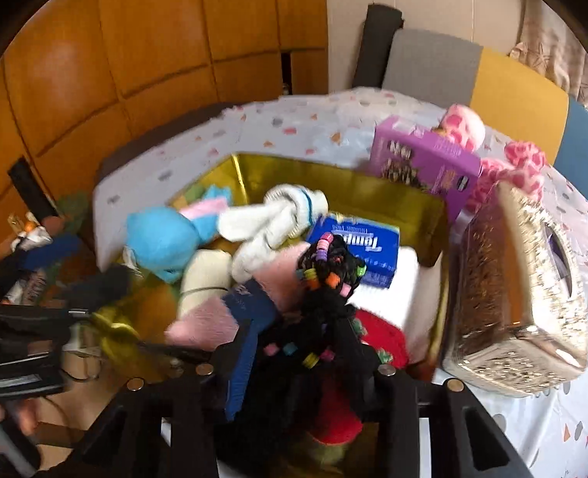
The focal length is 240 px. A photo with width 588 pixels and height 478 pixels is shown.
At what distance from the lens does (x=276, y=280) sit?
0.15m

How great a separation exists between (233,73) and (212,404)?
44.26 inches

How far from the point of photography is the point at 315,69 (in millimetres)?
1107

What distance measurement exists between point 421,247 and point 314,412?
0.670 feet

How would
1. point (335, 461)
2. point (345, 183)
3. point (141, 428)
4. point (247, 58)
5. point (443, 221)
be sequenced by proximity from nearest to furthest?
point (141, 428) → point (335, 461) → point (443, 221) → point (345, 183) → point (247, 58)

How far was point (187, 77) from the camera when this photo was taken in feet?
2.31

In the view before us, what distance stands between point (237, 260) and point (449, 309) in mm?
201

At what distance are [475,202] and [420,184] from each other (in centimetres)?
12.2

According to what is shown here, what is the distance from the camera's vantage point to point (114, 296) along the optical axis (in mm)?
91

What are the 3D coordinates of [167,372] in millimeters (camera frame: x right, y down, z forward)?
(-110, 112, 160)

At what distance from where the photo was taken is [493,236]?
144mm

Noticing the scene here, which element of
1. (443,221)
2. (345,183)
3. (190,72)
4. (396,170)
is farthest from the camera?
(190,72)

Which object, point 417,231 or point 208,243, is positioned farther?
point 417,231

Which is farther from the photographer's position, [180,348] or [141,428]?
[180,348]

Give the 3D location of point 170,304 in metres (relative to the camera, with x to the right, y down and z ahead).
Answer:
(-0.122, 0.062, 0.207)

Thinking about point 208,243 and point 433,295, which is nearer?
point 433,295

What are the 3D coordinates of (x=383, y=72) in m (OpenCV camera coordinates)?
(0.393, -0.755, 0.816)

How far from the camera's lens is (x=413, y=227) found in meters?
0.25

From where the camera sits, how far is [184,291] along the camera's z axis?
0.612 feet

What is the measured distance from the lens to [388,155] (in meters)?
0.23

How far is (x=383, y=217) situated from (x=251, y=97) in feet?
3.29

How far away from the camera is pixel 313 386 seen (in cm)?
10.4

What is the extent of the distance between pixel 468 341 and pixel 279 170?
0.891 ft
